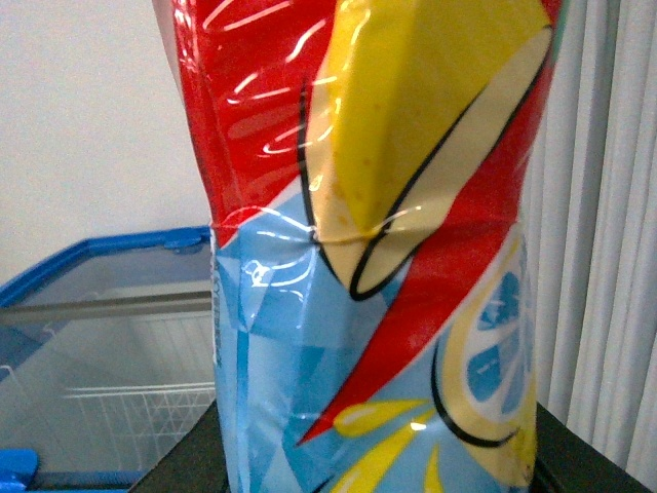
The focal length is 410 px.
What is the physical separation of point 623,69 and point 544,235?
0.618ft

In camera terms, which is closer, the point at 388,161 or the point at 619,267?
the point at 388,161

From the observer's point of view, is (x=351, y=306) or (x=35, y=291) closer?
(x=351, y=306)

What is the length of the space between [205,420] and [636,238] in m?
0.464

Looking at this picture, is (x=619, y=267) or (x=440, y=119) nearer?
(x=440, y=119)

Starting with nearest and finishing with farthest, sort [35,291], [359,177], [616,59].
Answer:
[359,177], [616,59], [35,291]

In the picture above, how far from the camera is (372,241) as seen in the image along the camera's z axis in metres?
0.062

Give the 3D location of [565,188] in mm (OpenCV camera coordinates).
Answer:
(265, -71, 454)

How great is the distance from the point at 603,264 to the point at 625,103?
164 mm

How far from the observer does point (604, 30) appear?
15.12 inches

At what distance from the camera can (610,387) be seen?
0.455m

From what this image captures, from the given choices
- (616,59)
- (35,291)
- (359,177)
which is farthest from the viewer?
(35,291)

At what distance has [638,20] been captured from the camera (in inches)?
14.20

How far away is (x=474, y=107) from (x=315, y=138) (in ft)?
0.082

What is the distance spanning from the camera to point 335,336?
61 millimetres

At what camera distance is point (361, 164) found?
6.0cm

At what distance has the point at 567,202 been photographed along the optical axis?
1.504 feet

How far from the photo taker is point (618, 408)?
1.473ft

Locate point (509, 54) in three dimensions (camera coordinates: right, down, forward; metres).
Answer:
(0.028, -0.030, 0.063)

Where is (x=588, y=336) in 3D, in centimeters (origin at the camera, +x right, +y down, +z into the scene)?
(30.2, 9.9, 47.1)

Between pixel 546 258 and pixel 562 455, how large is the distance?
486mm

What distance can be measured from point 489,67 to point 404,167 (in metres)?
0.020

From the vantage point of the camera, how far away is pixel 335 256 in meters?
0.061
